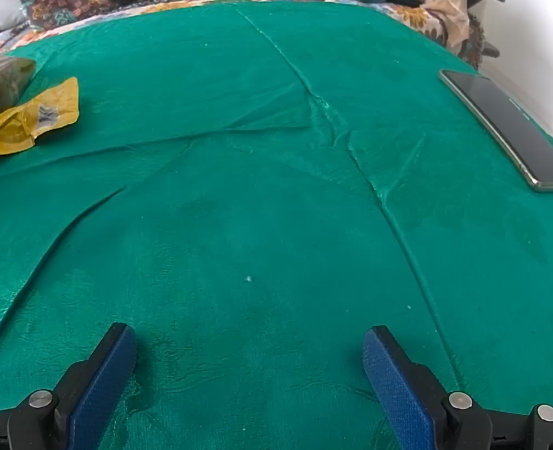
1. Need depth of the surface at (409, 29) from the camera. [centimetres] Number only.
39.9
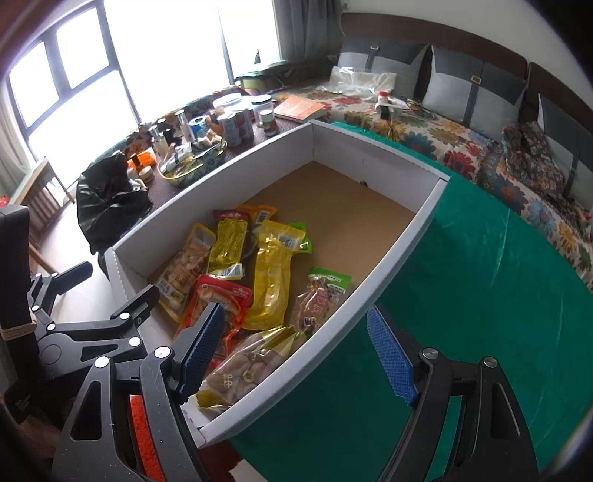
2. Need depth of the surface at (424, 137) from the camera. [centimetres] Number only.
71.5
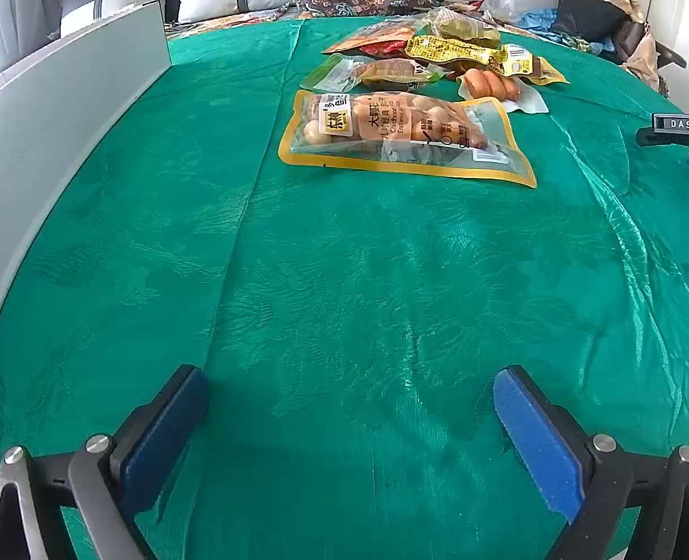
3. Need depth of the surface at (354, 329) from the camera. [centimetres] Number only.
13.0
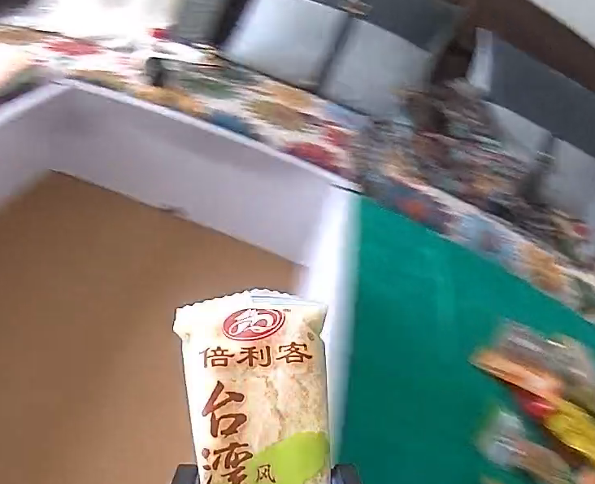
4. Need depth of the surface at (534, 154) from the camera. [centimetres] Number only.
136.3
